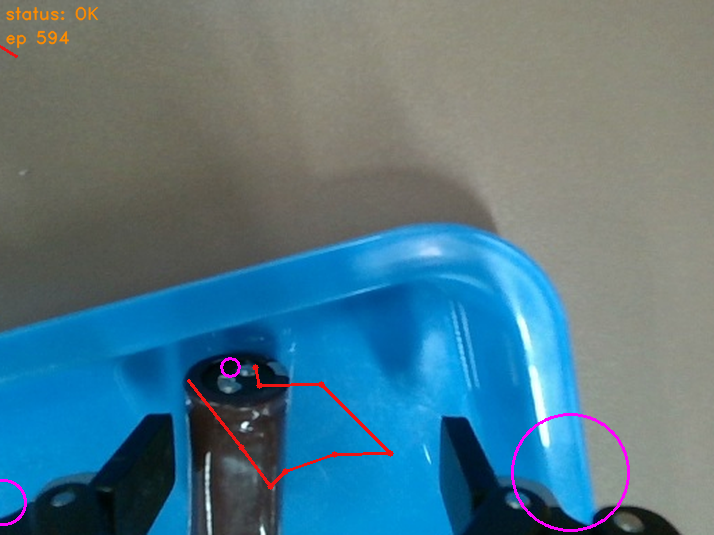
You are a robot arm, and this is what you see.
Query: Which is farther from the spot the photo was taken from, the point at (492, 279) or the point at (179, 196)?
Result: I think the point at (179, 196).
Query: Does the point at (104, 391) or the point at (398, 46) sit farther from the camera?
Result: The point at (104, 391) is deeper.
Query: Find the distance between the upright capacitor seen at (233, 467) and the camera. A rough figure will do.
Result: Depth: 0.15 m.
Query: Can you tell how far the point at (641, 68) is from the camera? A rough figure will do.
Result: About 0.15 m from the camera.
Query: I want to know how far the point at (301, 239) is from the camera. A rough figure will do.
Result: It's 0.16 m away.
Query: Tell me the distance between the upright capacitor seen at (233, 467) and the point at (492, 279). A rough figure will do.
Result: Best guess: 0.09 m.
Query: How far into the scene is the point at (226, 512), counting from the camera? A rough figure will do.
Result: The depth is 0.15 m.
